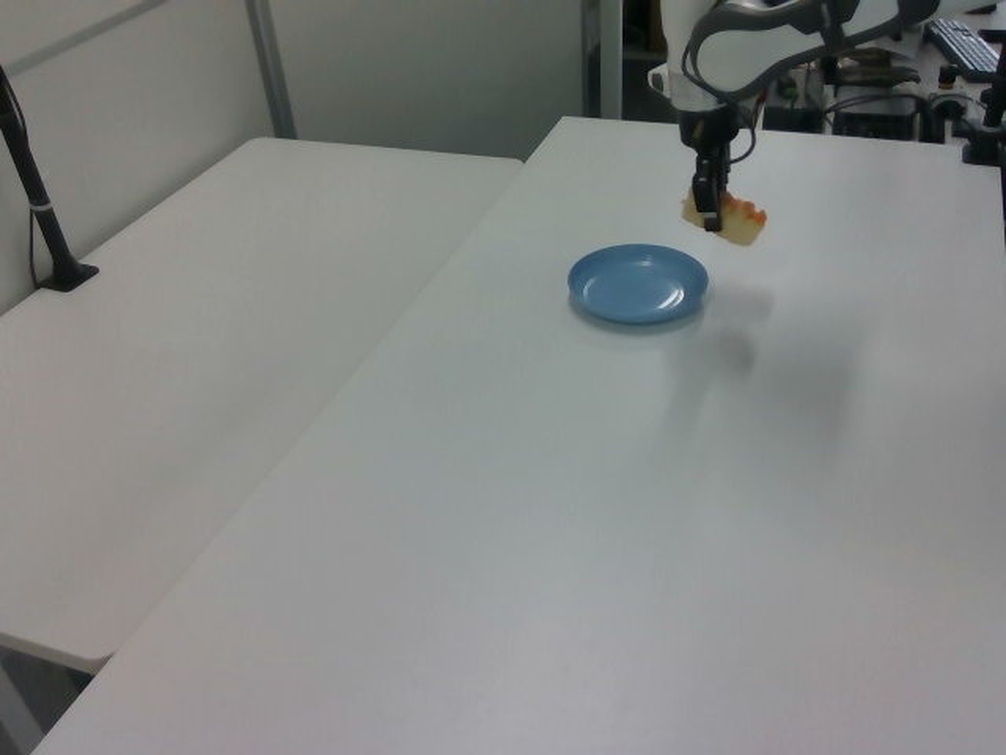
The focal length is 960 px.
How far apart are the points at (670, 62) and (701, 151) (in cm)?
12.0
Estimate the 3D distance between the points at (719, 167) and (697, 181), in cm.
4.9
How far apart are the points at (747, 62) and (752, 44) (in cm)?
1.8
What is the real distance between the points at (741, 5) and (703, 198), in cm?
27.0
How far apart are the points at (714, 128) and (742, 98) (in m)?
0.14
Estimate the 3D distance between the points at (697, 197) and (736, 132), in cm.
9.3
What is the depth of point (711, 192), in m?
1.22
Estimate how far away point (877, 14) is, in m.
0.93
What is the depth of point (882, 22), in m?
0.93
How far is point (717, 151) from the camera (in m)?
1.24
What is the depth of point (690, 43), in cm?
104.8
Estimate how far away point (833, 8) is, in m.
0.94
